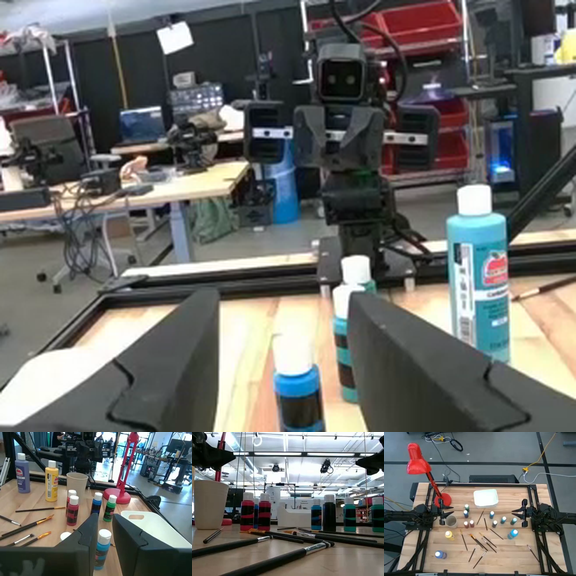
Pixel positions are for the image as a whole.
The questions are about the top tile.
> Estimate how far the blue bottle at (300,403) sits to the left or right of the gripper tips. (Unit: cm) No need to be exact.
Right by 3 centimetres
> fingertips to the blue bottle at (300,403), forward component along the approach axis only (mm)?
Around 234 millimetres
